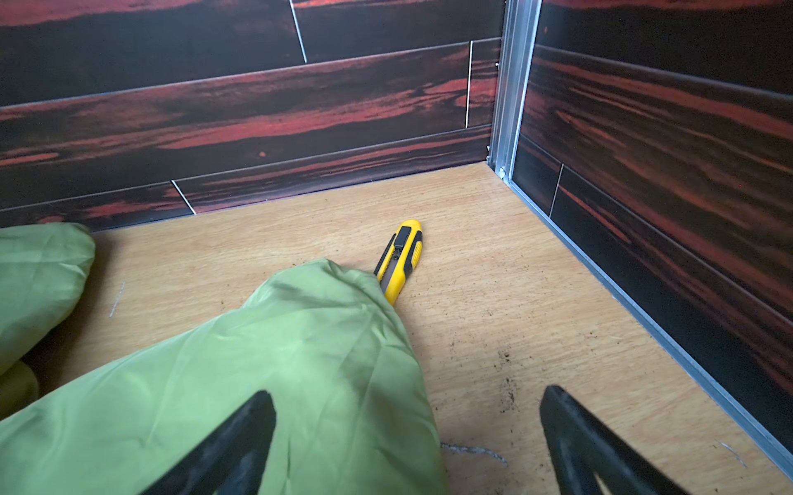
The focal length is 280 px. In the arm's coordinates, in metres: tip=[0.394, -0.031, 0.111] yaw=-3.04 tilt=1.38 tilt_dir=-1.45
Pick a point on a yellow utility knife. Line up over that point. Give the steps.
Yellow utility knife: at (400, 256)
Where the gripper would land: (413, 468)
Gap right in the picture ≈ -0.007 m
Gap up in the picture ≈ 0.167 m
Picture right, in the arm's axes = (cos(yaw), sin(yaw)) = (cos(-3.04), sin(-3.04)) = (-0.995, -0.101)
Picture up, in the arm's axes = (-sin(yaw), cos(yaw)) = (0.101, -0.995)
Move = gap right × picture right + gap up × picture up = -0.007 × (-0.995, -0.101) + 0.167 × (0.101, -0.995) = (0.024, -0.165) m
Goal = tip + move = (0.394, -0.031) + (0.024, -0.165) = (0.418, -0.196) m
Distance to move = √(0.024² + (-0.165)²) = 0.167 m
Lined up before moving (within 0.02 m)? 0.167 ≥ 0.02, so no
